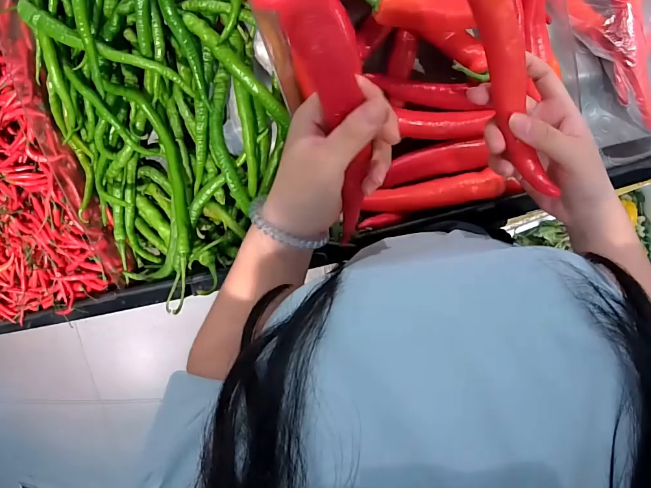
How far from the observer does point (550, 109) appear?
0.25 metres

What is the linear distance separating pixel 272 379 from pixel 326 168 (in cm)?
12.5

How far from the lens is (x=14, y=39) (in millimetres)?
336

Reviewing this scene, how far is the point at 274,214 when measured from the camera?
0.882ft

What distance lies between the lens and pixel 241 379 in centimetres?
20.6

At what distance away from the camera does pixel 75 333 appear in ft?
5.50

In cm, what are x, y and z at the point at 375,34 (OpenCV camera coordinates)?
(5.1, -21.2, 36.2)

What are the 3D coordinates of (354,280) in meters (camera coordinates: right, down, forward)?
(0.018, 0.023, 0.247)

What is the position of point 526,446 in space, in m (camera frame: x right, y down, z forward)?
(0.089, 0.090, 0.144)

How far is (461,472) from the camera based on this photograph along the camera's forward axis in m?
0.14

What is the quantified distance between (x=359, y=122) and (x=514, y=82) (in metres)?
0.11

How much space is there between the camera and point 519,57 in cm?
21.4

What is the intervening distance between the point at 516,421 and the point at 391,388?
0.208ft

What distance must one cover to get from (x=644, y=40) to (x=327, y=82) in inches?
14.64

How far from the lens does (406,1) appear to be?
29.4cm

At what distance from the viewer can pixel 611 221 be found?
0.821 feet
